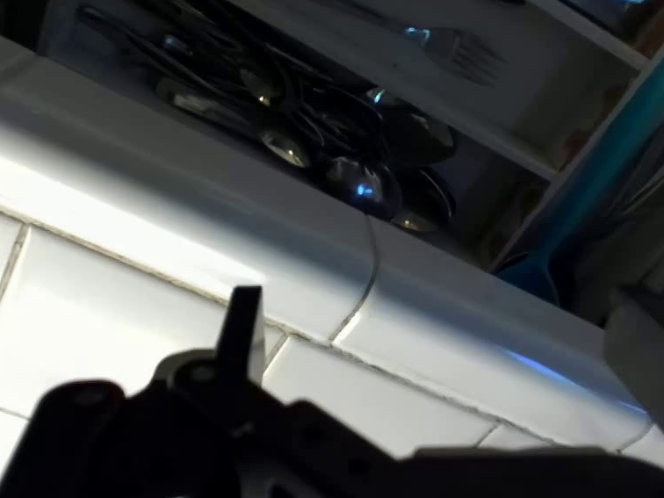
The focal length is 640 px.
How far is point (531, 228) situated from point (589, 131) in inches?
2.66

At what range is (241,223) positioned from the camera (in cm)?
24.5

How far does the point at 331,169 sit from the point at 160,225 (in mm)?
155

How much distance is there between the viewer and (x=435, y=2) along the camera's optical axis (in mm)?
359

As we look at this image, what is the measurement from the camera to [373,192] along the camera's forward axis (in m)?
0.382

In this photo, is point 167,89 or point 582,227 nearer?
point 167,89

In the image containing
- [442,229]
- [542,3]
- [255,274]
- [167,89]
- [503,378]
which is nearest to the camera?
[255,274]

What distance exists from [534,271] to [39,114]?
317 mm

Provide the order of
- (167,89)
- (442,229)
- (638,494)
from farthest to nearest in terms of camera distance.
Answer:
1. (442,229)
2. (167,89)
3. (638,494)

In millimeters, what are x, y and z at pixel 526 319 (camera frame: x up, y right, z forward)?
(-31, 87, 291)

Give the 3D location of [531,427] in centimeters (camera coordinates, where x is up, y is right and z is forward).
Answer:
(-8.2, 9.2, 30.2)

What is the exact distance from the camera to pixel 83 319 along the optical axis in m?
0.265

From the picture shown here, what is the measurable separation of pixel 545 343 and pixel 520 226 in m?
0.130

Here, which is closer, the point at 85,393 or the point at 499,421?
the point at 85,393

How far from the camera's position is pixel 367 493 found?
81 mm

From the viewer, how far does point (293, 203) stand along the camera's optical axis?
26.1 cm

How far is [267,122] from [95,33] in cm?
11.0

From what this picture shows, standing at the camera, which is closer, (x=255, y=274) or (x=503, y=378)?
(x=255, y=274)

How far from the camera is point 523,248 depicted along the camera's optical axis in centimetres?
41.3

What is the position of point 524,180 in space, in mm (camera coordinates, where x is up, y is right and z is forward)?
(42, 118, 396)

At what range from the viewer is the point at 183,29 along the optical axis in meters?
0.356

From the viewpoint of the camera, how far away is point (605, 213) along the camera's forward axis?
0.432 meters

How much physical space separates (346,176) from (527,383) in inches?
6.14
